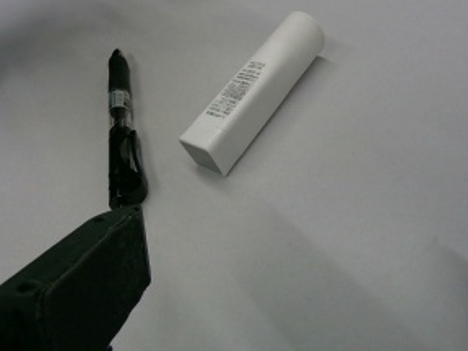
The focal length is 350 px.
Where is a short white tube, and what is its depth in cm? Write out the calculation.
Pixel: (225, 129)
Endpoints: (234, 75), (276, 106)
Span in the image = √((276 - 234)² + (106 - 75)²) = 52 px
Physical span ≈ 2.3 cm
Depth = focal length × physical span / span in the image = 350 × 2.3 / 52 = 15.5 cm
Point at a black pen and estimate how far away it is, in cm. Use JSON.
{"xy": [127, 179], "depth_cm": 15.8}
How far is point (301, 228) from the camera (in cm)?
13.2
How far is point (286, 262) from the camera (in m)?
0.126
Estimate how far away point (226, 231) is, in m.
0.140
